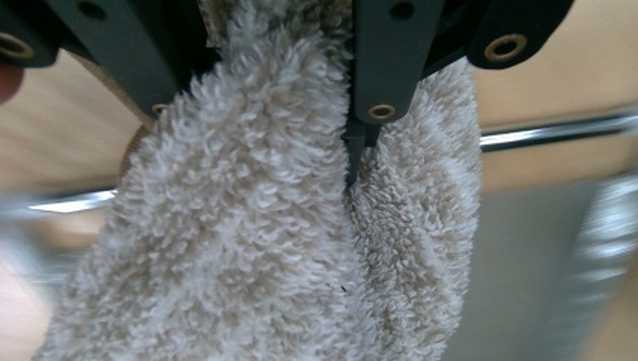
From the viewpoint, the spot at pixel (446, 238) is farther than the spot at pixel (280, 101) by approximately 3 cm.
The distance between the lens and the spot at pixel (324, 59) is 7 cm.
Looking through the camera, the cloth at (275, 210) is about 7 cm away.
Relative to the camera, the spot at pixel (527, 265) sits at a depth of 17 cm.
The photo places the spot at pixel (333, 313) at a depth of 9 cm.
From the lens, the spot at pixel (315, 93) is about 7 cm away.
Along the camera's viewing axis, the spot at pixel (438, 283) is 10 cm out.
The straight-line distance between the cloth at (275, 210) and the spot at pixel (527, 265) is 16 cm.
